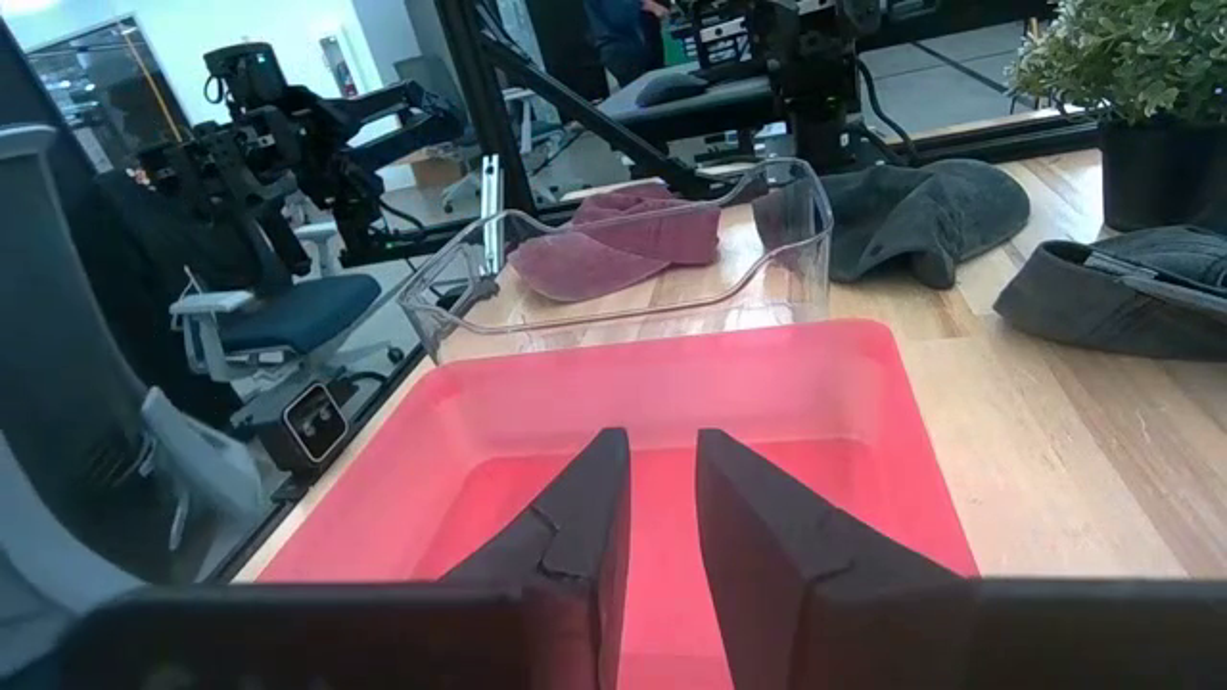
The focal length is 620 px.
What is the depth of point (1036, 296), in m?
0.36
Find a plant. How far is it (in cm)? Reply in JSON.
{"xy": [1126, 58], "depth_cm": 36.4}
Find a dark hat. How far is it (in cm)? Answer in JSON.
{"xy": [926, 217], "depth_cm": 45.6}
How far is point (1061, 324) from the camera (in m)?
0.35
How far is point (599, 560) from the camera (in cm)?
6.1
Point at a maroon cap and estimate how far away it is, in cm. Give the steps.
Position in the image: (578, 265)
Opposite edges: (517, 270), (717, 209)
Apparent span = √((717 − 517)² + (270 − 209)²) = 209 px
Physical span ≈ 19.7 cm
Depth = focal length × physical span / apparent span = 620 × 19.7 / 209 = 58.4 cm
